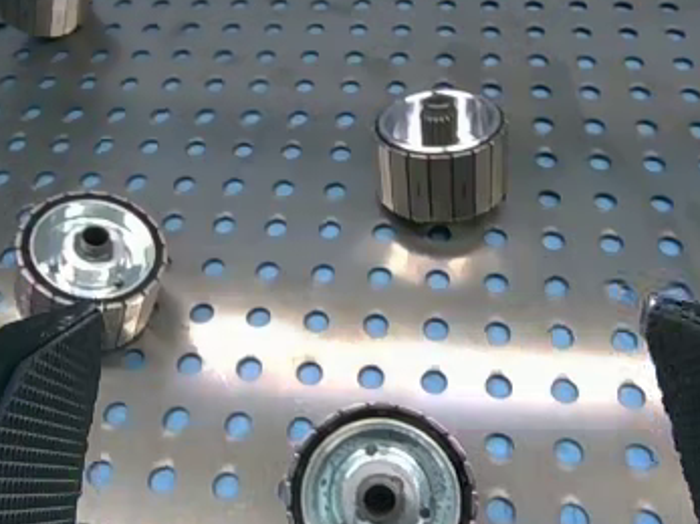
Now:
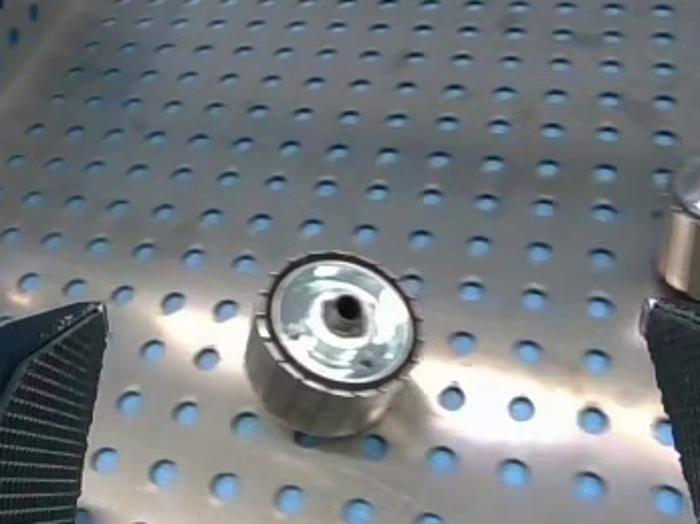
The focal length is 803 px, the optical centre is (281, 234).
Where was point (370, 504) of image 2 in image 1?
[126, 406]
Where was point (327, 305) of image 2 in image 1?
[77, 235]
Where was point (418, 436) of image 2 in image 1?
[172, 346]
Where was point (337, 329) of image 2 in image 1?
[88, 256]
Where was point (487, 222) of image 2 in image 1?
[242, 167]
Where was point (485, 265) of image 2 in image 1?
[237, 202]
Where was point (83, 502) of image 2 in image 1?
out of view
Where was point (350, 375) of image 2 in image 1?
[97, 293]
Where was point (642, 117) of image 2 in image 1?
[380, 71]
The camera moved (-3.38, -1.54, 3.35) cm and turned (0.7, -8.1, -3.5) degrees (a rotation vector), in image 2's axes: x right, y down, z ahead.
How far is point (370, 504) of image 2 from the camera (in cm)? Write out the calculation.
Same point in image 1: (126, 406)
Lens distortion: small
Corrected for the turn = (126, 406) rotated by (-0.7, 8.1, 3.5) degrees = (231, 407)
Shift in x = 231 − 370 = -139 px
Pixels from centre = 231 − 281 = -50 px
Depth = (focal length × move right − pixels from centre × move ahead) / shift = (803 × (-3.38) − (-50) × 3.35) / (-139) = (-2714.14 − (-167.5)) / (-139) = -2546.64 / (-139) = 18.3 cm
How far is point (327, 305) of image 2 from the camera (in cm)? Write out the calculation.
Same point in image 1: (77, 235)
Lens distortion: small
Corrected for the turn = (77, 235) rotated by (-0.7, 8.1, 3.5) degrees = (194, 236)
Shift in x = 194 − 327 = -133 px
Pixels from centre = 194 − 281 = -87 px
Depth = (focal length × move right − pixels from centre × move ahead) / shift = (803 × (-3.38) − (-87) × 3.35) / (-133) = (-2714.14 − (-291.45)) / (-133) = -2422.69 / (-133) = 18.2 cm
